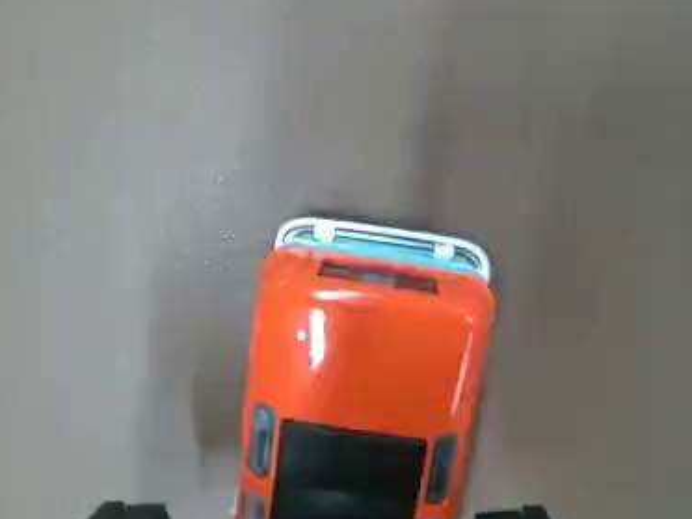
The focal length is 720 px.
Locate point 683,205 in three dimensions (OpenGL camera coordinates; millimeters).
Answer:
(82, 13, -173)

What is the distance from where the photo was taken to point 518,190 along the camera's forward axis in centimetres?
17.5

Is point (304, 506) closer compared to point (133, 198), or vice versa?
point (304, 506)

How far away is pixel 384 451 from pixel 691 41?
11.9cm

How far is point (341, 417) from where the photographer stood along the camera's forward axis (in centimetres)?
13.5

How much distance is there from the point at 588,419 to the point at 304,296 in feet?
0.299

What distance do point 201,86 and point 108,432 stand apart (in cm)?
9.3

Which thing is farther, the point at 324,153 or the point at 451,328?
the point at 324,153

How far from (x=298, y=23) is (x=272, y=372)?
8.5 centimetres

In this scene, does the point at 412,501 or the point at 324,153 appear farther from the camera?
the point at 324,153

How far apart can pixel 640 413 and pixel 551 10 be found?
0.337 ft

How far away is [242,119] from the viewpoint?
0.177m

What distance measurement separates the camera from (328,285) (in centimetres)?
13.5

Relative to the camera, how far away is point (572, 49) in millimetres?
170

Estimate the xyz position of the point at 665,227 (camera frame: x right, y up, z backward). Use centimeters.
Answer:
(7.8, 0.8, -17.4)

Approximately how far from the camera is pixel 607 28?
0.169 m

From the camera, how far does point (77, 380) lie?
0.189 metres

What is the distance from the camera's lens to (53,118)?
0.590 ft

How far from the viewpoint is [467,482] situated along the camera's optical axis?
0.186m

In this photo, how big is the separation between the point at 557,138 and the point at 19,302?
0.141 metres

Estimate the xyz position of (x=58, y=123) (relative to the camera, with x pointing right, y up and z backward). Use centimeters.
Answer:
(-7.0, 3.3, -18.0)
